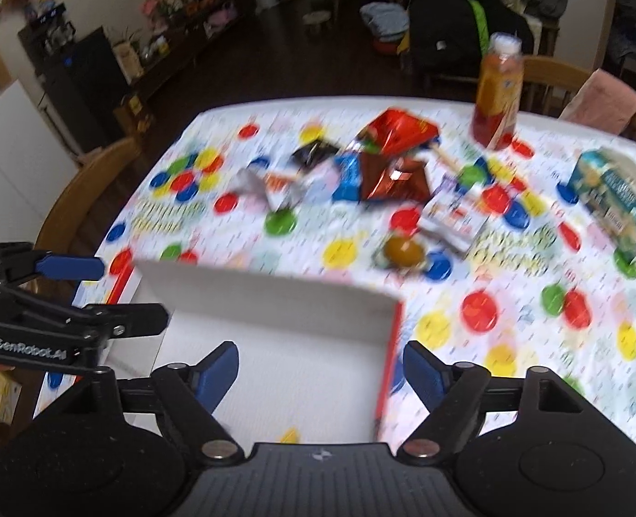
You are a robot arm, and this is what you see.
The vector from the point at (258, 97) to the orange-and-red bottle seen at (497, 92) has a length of 78.3 inches.
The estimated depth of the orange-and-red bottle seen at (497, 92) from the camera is 15.5 inches.
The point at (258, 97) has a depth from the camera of 81.9 inches.
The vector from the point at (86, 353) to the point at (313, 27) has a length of 131.8 inches.
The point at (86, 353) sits 5.0 inches from the camera.
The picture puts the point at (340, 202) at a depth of 18.1 inches.
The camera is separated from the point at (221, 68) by 99.9 inches.
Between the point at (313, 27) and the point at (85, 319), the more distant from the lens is the point at (313, 27).
